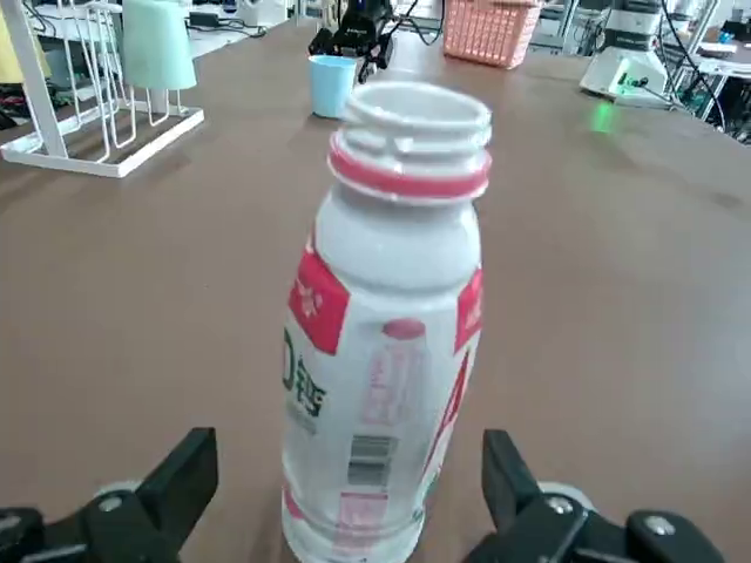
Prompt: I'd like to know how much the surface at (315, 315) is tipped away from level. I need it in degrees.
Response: About 80 deg.

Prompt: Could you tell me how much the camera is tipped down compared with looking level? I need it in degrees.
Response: About 35 deg.

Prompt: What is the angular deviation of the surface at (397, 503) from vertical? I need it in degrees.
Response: About 3 deg.

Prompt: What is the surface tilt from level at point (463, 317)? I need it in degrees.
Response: About 77 deg.

